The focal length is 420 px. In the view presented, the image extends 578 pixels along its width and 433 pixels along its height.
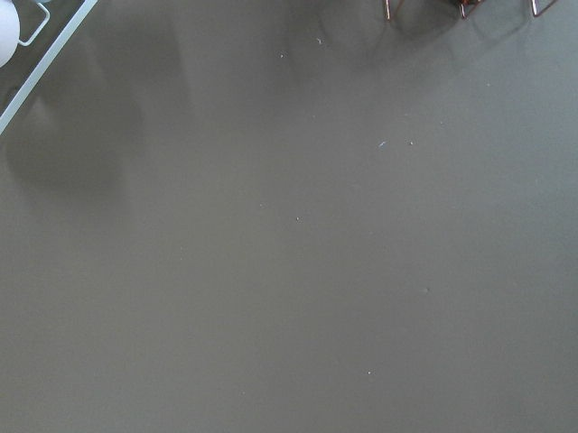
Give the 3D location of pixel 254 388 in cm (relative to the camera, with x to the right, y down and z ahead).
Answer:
(-3.6, 17.4, 43.0)

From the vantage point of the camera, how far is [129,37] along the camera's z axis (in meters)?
0.452

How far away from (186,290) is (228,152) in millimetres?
153

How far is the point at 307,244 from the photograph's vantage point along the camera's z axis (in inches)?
17.61

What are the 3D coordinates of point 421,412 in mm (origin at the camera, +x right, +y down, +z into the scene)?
(138, 204, 440)

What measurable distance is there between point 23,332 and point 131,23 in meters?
0.340

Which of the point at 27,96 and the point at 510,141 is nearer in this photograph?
the point at 27,96

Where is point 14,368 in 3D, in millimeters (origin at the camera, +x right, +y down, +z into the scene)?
(-273, 149, 415)

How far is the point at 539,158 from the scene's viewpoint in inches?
18.72

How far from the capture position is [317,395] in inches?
17.10

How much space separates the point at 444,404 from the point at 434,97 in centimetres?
33.4

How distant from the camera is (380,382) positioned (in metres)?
0.440

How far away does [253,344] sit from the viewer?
0.434 m

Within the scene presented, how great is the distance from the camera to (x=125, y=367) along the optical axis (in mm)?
423

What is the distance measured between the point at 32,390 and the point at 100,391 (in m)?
0.067

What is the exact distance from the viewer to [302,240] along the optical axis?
0.447 meters

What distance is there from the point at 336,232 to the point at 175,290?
179mm

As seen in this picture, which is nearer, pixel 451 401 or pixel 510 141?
pixel 451 401

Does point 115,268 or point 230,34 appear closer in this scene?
point 115,268

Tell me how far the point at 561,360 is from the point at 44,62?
640 mm

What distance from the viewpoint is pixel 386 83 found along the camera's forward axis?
0.470 metres
